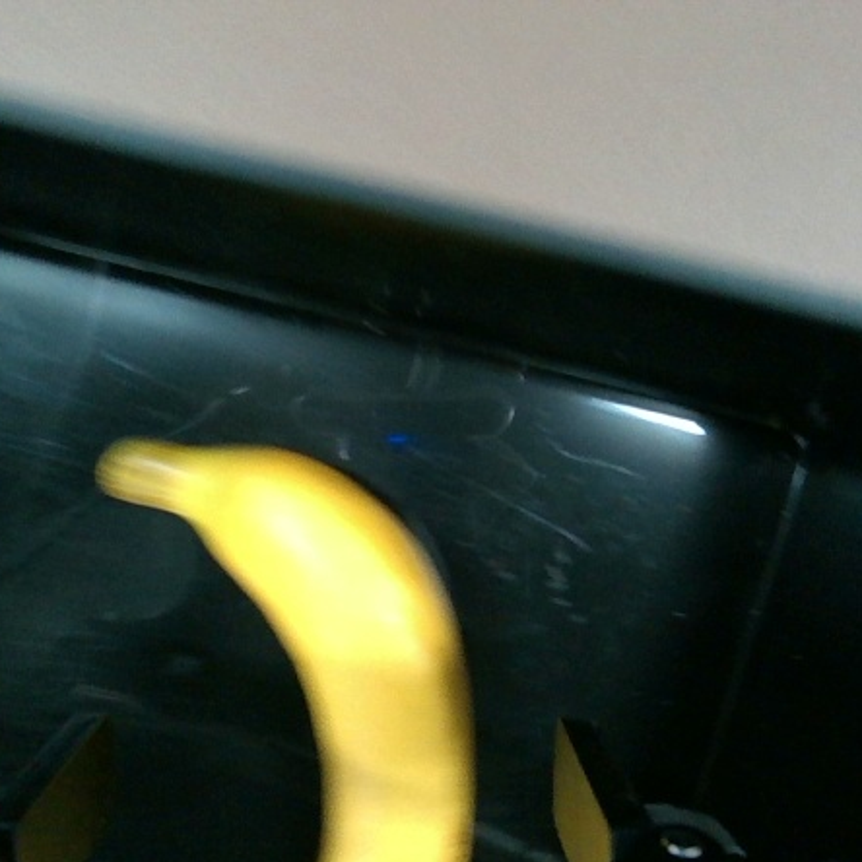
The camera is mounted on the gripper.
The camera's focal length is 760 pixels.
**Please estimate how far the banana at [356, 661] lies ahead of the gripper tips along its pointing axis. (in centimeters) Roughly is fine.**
Roughly 1cm

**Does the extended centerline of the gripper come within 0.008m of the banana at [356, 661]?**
No

